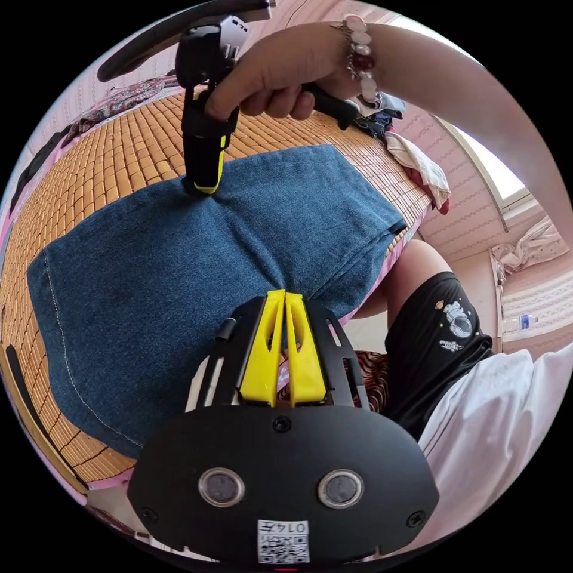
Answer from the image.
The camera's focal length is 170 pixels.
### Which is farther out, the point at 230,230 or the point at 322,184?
the point at 322,184

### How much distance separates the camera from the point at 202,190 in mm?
157 millimetres

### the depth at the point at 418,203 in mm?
385 millimetres

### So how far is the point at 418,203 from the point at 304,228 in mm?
475 millimetres

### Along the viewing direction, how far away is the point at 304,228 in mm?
193 millimetres

